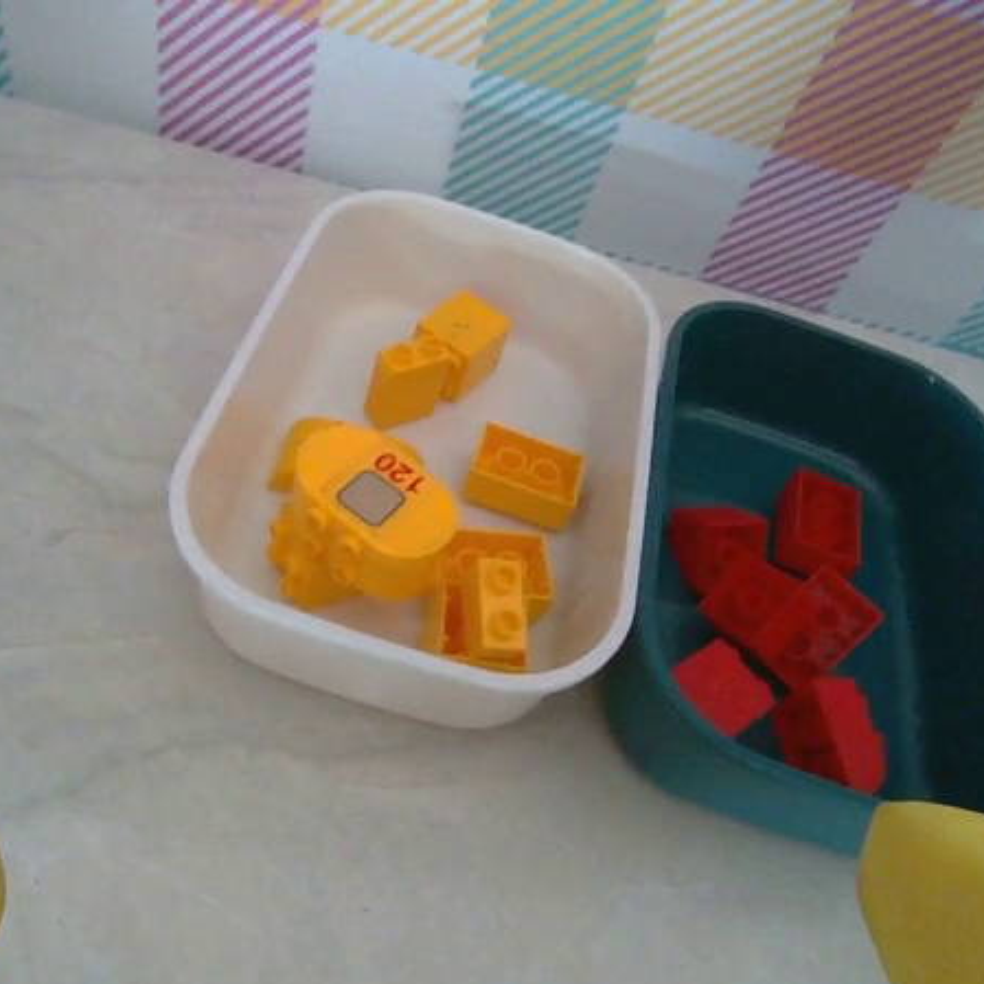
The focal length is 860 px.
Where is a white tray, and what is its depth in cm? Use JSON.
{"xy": [382, 257], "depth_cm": 42.3}
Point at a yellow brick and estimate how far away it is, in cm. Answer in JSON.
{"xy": [465, 323], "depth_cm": 40.7}
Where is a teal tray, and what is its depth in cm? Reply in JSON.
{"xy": [768, 393], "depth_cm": 44.0}
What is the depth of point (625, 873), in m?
0.31
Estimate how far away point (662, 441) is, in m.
0.34
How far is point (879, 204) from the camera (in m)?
0.51
